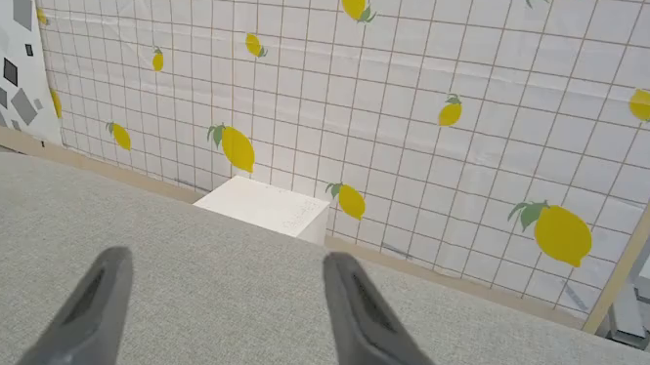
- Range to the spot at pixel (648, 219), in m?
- About 0.80 metres from the camera.
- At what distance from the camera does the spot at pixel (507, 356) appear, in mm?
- About 343 millimetres.
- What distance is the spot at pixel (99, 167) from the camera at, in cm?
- Close to 120 centimetres.
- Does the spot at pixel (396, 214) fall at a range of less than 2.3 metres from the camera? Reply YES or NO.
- YES
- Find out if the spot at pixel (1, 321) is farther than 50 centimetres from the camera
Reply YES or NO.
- NO
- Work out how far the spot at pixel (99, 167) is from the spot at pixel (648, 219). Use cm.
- roughly 113 centimetres
